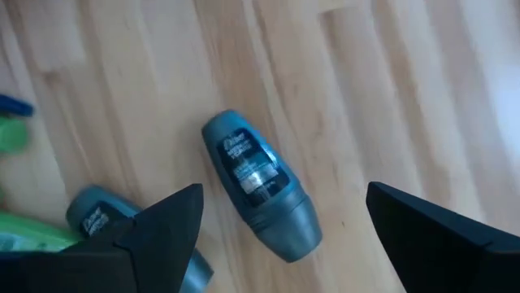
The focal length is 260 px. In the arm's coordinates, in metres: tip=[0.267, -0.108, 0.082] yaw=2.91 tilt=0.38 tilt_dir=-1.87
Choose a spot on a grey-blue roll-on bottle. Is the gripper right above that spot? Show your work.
Grey-blue roll-on bottle: at (260, 186)
Going straight down, the gripper lands at: (280, 179)
Offset right in the image ≈ -0.012 m
Offset up in the image ≈ -0.004 m
Image right, in the arm's axes = (cos(yaw), sin(yaw)) = (cos(2.91), sin(2.91)) = (-0.973, 0.230)
Image up, in the arm's axes = (-sin(yaw), cos(yaw)) = (-0.230, -0.973)
Move = offset right × image right + offset up × image up = -0.012 × (-0.973, 0.230) + (-0.004) × (-0.230, -0.973) = (0.013, 0.001) m
Target = tip + move = (0.267, -0.108) + (0.013, 0.001) = (0.280, -0.107) m
Length of the move = √(0.013² + 0.001²) = 0.013 m
Lined up (within 0.02 m)? 0.013 < 0.02, so yes
